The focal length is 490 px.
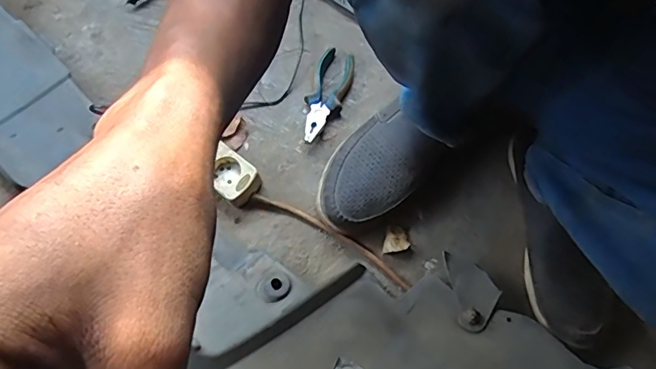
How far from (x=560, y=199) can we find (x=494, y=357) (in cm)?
19.7

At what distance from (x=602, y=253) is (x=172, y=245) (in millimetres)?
435

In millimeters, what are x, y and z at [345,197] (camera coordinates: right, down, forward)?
(22, 16, 606)

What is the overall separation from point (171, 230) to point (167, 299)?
0.021m

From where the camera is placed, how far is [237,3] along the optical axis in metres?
0.278

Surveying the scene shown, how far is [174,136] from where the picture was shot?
0.171 metres

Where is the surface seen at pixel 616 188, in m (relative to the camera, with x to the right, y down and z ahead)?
(0.252, 0.003, 0.427)

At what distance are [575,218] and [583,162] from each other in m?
0.059

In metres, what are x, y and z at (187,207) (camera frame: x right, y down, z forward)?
(-0.045, 0.008, 0.157)

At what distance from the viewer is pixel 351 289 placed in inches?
24.40

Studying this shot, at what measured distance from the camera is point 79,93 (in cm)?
69.1

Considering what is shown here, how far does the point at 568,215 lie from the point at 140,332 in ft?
1.569

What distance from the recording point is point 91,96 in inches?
27.49

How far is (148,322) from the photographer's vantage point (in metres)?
0.136

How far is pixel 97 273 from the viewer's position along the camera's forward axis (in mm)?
135

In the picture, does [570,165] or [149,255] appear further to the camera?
[570,165]

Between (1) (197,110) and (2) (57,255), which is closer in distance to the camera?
(2) (57,255)

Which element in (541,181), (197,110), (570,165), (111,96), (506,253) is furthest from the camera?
(111,96)

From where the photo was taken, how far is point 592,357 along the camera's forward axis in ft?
1.940

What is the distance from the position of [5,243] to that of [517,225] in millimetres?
616

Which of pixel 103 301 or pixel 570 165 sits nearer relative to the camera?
pixel 103 301

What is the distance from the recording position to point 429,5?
0.818 feet

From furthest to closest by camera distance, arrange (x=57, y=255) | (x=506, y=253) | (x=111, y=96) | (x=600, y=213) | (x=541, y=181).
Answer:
(x=111, y=96) → (x=506, y=253) → (x=541, y=181) → (x=600, y=213) → (x=57, y=255)
